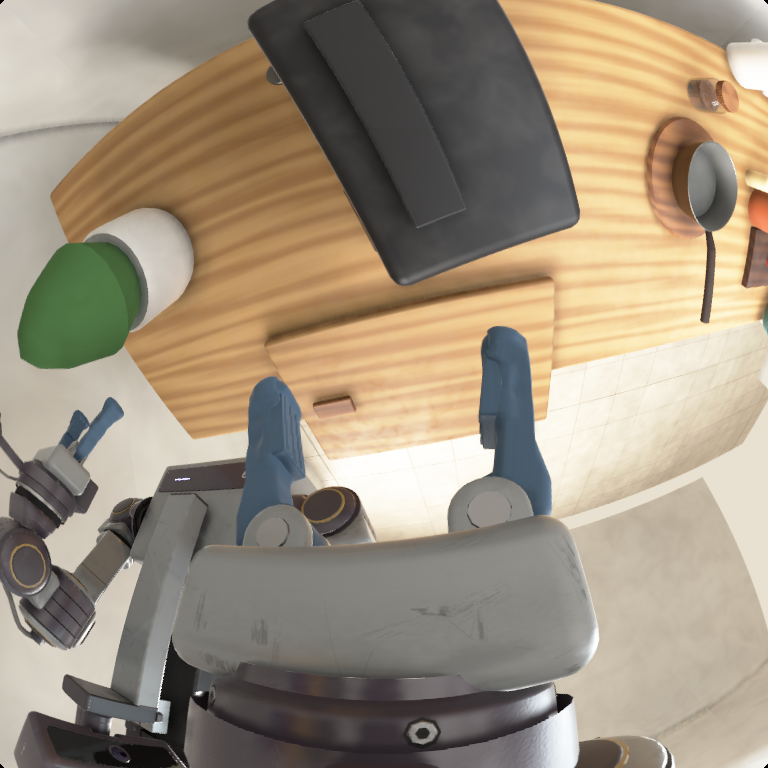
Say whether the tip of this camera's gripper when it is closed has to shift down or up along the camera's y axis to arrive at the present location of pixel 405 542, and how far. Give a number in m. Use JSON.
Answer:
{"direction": "down", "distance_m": 0.029}

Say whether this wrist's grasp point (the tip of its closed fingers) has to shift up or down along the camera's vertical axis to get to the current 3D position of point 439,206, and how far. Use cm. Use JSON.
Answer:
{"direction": "up", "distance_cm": 14.8}

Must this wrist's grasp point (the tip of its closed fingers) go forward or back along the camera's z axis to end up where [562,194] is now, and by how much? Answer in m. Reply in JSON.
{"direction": "forward", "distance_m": 0.122}

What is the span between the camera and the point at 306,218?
1.429 ft

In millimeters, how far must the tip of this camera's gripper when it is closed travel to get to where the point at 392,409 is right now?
527

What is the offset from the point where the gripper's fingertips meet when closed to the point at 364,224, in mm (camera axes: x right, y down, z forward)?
(-18, -146, 159)

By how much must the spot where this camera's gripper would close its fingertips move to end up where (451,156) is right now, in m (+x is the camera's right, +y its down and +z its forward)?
(0.059, -0.195, 0.109)

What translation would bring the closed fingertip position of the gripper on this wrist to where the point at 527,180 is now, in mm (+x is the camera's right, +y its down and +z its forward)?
(133, -185, 117)

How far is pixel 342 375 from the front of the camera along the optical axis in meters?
0.594

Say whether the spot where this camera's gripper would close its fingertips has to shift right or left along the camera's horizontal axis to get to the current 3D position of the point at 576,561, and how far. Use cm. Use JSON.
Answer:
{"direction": "right", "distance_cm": 2.8}

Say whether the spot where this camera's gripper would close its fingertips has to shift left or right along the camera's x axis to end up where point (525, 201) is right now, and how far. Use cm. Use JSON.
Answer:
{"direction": "right", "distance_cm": 13.3}

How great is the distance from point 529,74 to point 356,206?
0.696ft

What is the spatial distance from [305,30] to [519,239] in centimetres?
28.5

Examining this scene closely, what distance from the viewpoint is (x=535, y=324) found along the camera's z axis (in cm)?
52.3

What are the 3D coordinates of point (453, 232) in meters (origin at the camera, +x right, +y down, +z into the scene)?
(0.065, -0.142, 0.278)

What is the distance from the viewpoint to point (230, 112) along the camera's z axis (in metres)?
0.319

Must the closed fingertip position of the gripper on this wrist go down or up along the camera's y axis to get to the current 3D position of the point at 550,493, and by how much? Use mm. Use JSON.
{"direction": "down", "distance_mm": 28}

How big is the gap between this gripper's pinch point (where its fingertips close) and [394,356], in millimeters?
447

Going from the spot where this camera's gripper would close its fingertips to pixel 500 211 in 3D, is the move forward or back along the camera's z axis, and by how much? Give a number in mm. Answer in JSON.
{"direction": "forward", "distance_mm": 139}

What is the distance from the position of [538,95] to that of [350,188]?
200 mm
